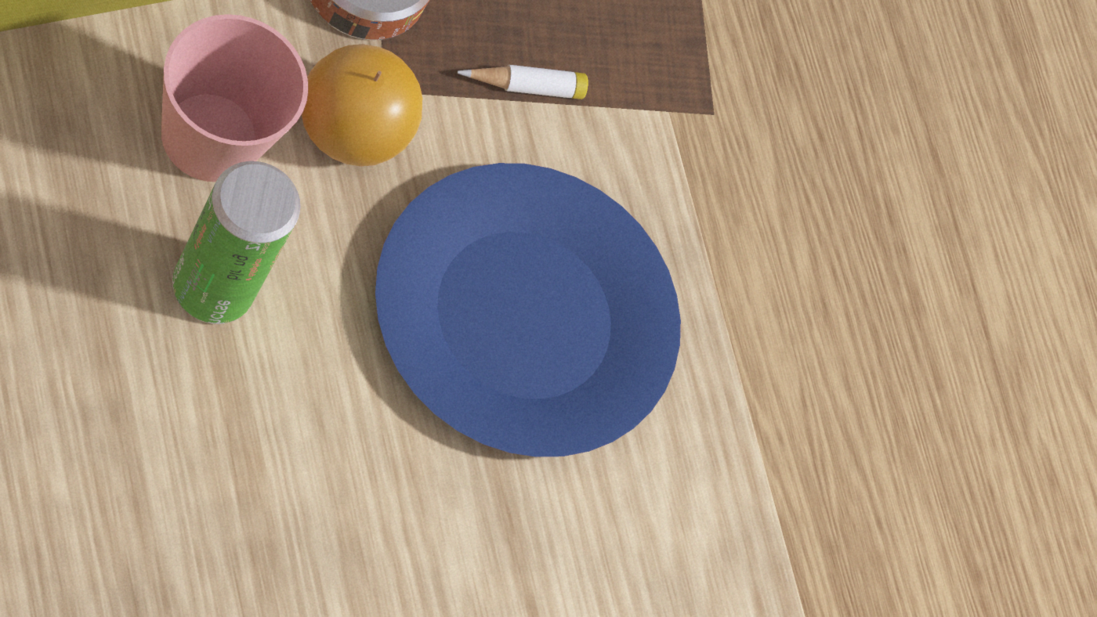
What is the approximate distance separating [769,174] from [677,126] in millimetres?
111

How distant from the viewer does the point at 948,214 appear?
10.456ft

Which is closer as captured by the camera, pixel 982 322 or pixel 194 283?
pixel 194 283

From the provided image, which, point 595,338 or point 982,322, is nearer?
point 595,338

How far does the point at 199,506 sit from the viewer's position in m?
1.815

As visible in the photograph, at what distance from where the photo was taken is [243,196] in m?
1.754

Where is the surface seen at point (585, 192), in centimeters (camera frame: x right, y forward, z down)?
(2.5, 196.4, -7.7)

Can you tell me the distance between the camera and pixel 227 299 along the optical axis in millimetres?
1826

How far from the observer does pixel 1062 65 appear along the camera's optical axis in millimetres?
3310

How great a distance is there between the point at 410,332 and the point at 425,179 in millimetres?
116

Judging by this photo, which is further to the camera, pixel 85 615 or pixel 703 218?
pixel 703 218

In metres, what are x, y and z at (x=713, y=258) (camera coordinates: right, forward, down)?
(0.170, 3.078, -0.051)

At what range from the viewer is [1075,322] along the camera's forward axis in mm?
3182

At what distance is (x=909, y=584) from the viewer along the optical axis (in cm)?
299.8

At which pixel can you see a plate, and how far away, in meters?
(528,309), 1.931 meters

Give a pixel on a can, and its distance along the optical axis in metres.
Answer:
(236, 242), 1.754 metres

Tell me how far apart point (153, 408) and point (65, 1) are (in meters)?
0.271

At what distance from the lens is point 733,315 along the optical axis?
3058 millimetres

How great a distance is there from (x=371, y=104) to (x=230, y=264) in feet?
0.532
